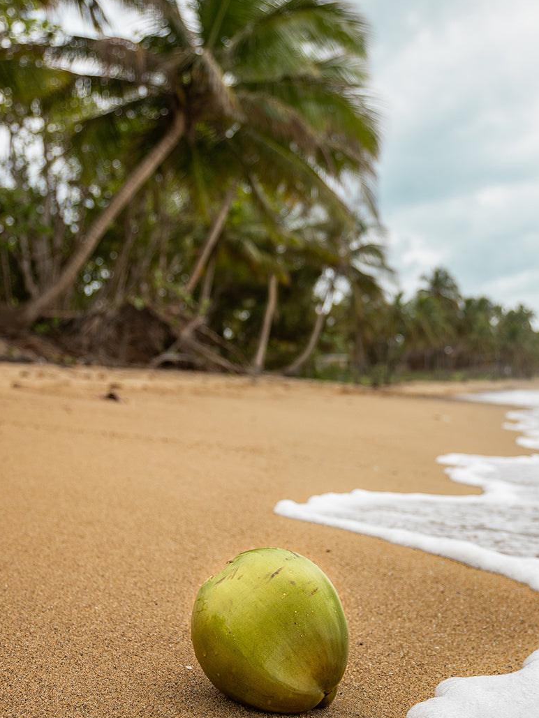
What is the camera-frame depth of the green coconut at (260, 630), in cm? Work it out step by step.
Edges: (273, 547), (273, 712)
Actual size across the view ≈ 27.5 cm
Size in the image = 712 − 547 = 165 px
Focal length ≈ 570 px
Depth = focal length × actual size / size in the image = 570 × 27.5 / 165 = 95.0 cm
